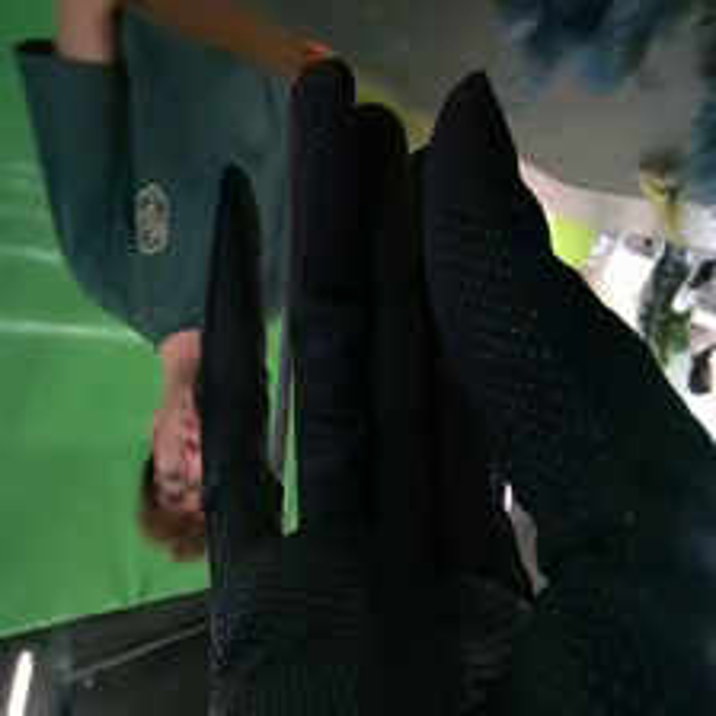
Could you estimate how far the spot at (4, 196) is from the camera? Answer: 89.7 centimeters.
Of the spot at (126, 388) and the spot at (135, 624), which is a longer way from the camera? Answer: The spot at (135, 624).
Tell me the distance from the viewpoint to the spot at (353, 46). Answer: 22.1 centimeters.
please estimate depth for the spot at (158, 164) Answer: 63.5 centimeters.
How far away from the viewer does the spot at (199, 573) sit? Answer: 139.6 centimeters.
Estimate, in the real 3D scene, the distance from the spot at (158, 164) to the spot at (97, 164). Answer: 10.4 centimeters.
